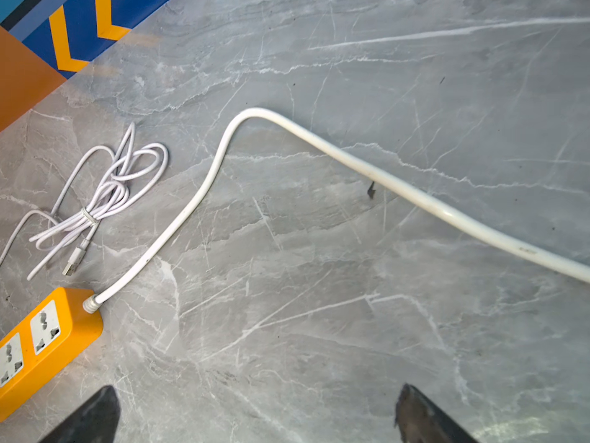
Give me the fingertip distance to the orange power strip at (57, 330). Reply in plain English.
The separation between the fingertips and the orange power strip at (57, 330) measures 0.240m.
